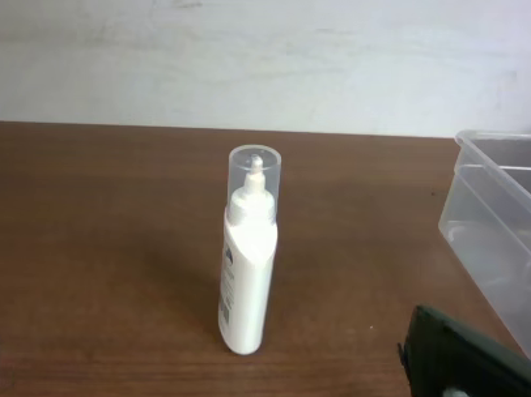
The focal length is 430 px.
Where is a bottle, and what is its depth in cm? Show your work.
Location: (250, 227)
Opposite edges: (223, 248), (273, 251)
Span in pixels = √((273 - 223)² + (251 - 248)²) = 50 px
Real span ≈ 2.9 cm
Depth = focal length × real span / span in pixels = 430 × 2.9 / 50 = 24.9 cm
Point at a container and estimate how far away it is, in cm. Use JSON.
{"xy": [530, 225], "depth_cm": 29.0}
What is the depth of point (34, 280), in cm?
34.5
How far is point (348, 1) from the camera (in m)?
0.534
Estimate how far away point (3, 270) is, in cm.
35.2
